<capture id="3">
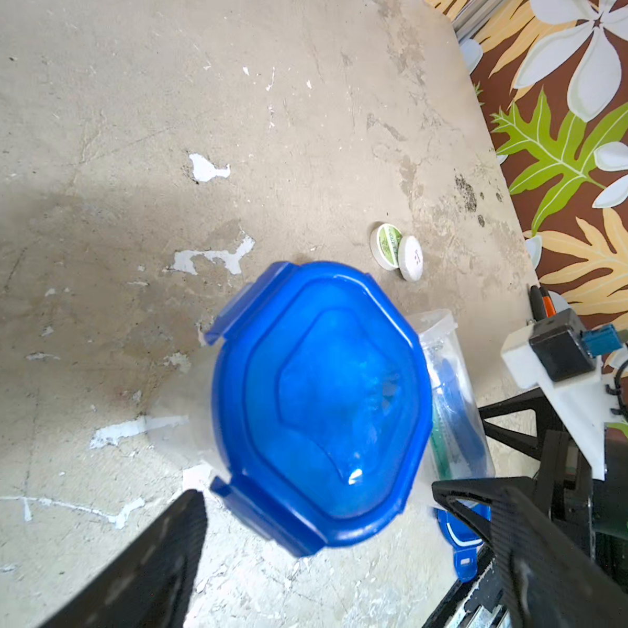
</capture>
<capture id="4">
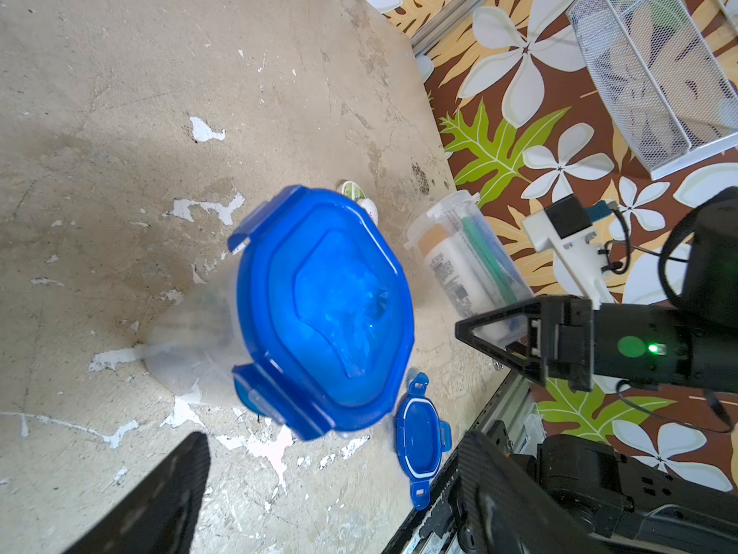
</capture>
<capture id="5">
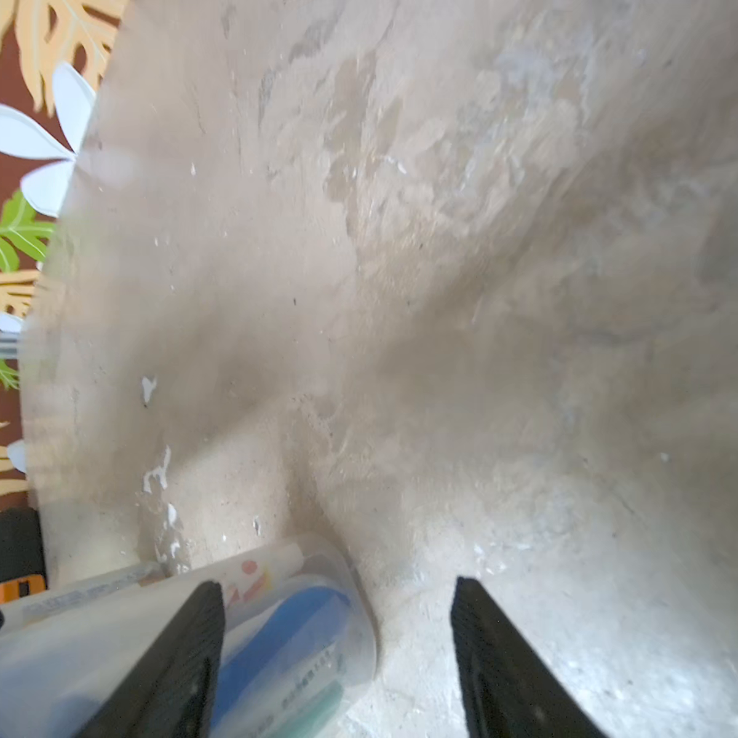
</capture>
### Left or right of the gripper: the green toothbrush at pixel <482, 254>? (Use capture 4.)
Right.

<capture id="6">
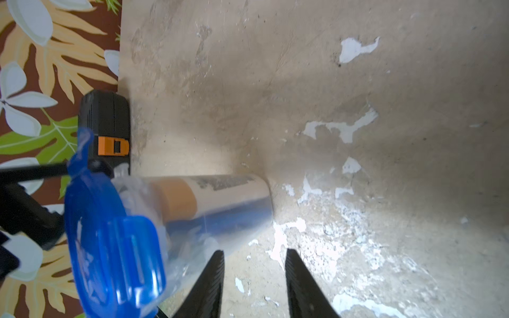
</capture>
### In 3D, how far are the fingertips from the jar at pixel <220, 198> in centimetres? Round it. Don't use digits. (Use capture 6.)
Six centimetres.

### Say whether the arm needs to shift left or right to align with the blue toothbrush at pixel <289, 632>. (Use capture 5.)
Left.

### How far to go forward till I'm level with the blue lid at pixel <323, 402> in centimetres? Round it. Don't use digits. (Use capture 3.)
Two centimetres.

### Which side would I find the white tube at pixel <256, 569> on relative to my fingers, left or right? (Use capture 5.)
Left.

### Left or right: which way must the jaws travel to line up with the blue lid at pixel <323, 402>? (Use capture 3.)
Left.

